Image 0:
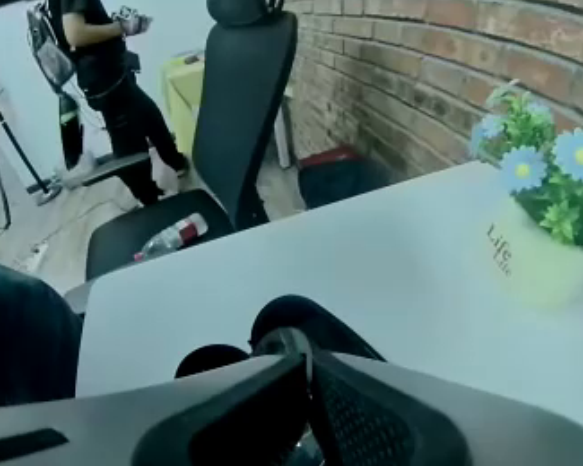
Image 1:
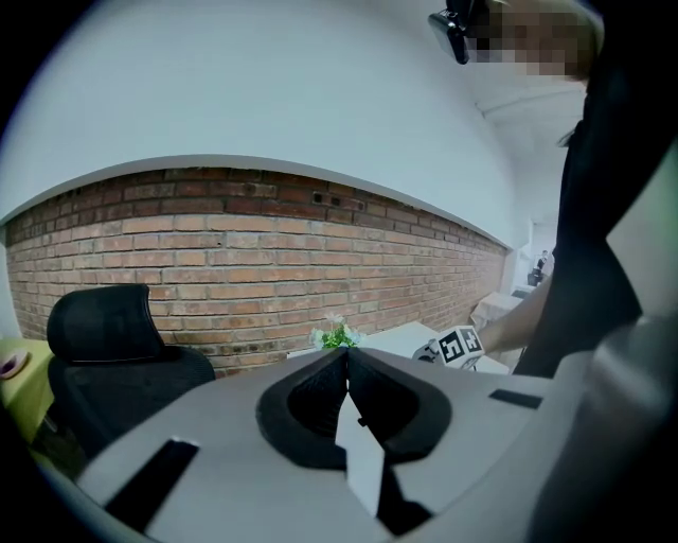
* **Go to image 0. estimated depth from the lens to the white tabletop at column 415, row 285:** 24.6 centimeters
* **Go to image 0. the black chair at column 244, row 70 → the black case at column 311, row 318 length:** 53.6 centimeters
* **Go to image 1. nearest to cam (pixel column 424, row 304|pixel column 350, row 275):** pixel column 350, row 275
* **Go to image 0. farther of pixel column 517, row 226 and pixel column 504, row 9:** pixel column 504, row 9
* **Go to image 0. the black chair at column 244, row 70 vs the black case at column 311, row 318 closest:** the black case
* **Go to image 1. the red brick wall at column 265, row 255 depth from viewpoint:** 53.7 centimeters
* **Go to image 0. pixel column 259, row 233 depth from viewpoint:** 32.5 centimeters
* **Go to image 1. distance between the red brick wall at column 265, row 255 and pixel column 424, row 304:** 99.0 centimeters
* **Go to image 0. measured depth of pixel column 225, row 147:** 64.0 centimeters
